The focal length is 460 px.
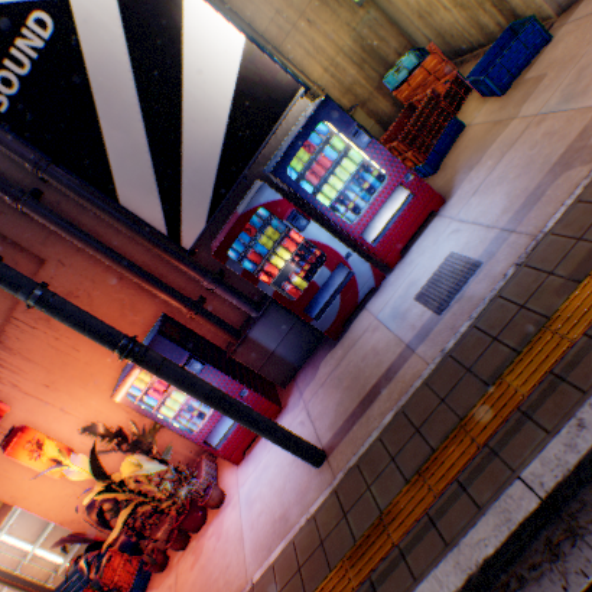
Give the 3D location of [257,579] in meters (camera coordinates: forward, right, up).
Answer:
(4.69, -0.40, -2.94)

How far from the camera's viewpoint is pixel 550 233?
13.7ft

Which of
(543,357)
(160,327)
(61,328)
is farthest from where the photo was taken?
(61,328)

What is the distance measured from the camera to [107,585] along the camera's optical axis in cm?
663

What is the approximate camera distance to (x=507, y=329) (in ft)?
12.8

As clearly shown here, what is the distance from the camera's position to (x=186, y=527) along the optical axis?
6424 millimetres

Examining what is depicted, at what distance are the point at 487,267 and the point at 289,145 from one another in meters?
2.67

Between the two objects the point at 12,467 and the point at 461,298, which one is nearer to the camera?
the point at 461,298

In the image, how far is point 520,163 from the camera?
5242 mm

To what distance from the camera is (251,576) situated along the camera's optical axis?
480cm

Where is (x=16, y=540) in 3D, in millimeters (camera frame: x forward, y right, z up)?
(9259, -5805, -5083)

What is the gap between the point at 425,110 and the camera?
683 cm

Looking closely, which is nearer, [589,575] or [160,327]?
[589,575]

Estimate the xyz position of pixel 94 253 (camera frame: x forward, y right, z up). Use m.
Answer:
(6.00, -2.65, 0.55)

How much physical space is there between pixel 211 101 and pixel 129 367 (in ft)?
12.1

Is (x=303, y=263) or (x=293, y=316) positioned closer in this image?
(x=303, y=263)

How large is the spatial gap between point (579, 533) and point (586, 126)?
3.80 metres

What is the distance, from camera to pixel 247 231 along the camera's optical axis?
5908mm

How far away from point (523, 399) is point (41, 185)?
604 cm

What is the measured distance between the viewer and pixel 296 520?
4741 mm

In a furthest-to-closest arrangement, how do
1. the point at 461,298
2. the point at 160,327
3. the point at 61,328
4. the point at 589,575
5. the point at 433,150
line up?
1. the point at 433,150
2. the point at 61,328
3. the point at 160,327
4. the point at 461,298
5. the point at 589,575

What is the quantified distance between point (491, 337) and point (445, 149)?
156 inches

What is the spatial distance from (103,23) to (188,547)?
22.7 feet
